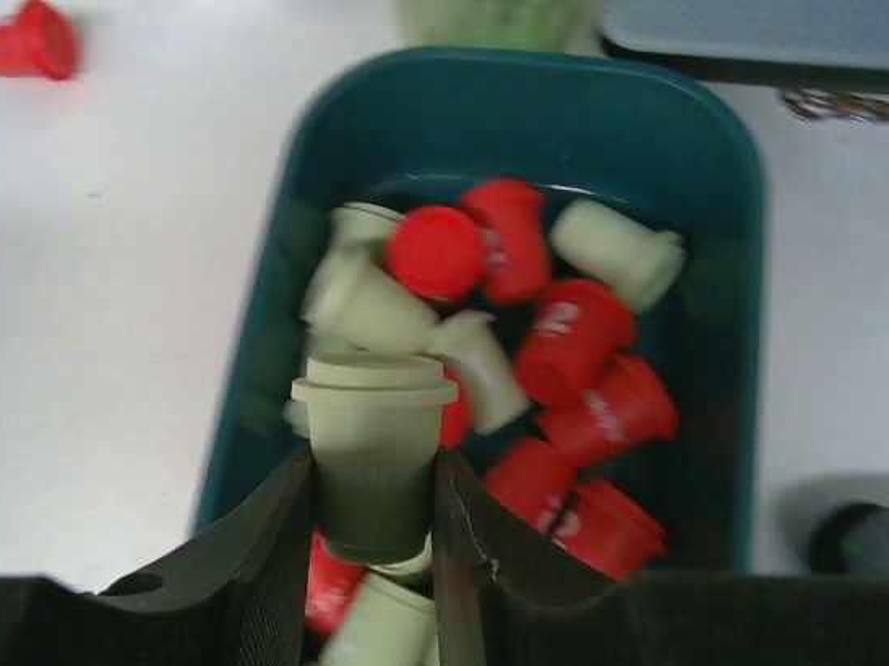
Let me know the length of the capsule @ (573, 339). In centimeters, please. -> 4.8 centimetres
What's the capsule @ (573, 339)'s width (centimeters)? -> 3.0 centimetres
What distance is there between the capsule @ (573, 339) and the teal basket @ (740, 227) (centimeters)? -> 6.4 centimetres
